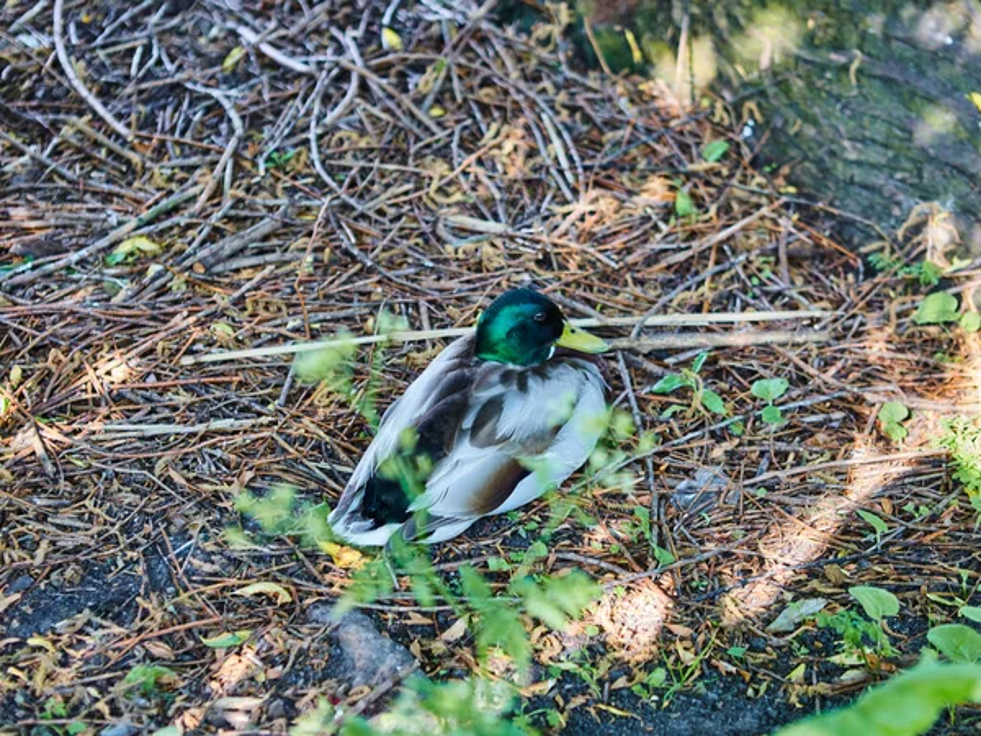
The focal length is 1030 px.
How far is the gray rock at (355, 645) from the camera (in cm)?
241.8
